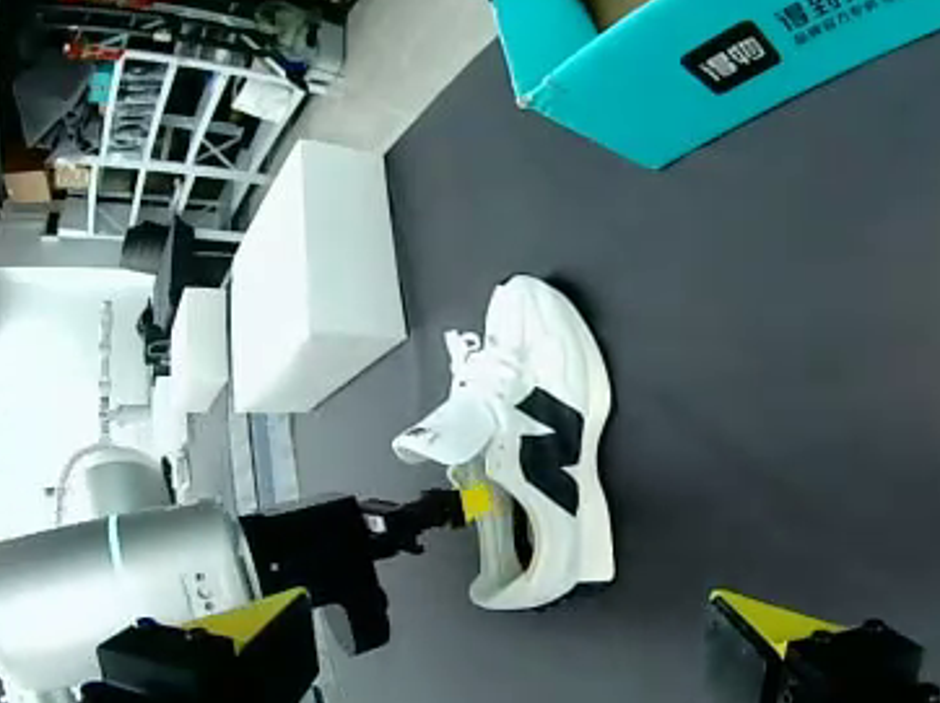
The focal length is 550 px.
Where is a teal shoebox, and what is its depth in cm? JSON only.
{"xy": [671, 99], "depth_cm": 32.6}
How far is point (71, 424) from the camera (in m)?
3.448
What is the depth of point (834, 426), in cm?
32.1
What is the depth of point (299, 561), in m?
0.309
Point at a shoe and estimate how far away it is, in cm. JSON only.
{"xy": [515, 426], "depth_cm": 43.1}
